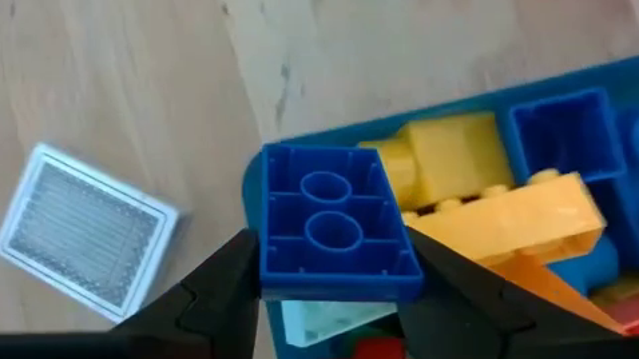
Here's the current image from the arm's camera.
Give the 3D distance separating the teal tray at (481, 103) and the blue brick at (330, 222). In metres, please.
Roughly 0.086 m
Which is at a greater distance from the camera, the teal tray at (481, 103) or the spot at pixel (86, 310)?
The spot at pixel (86, 310)
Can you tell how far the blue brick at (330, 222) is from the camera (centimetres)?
Roughly 9.8 cm
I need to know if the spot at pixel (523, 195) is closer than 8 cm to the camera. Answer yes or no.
No
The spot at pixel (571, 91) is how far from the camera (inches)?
Roughly 6.1 in
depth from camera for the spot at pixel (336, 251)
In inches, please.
Roughly 3.5 in
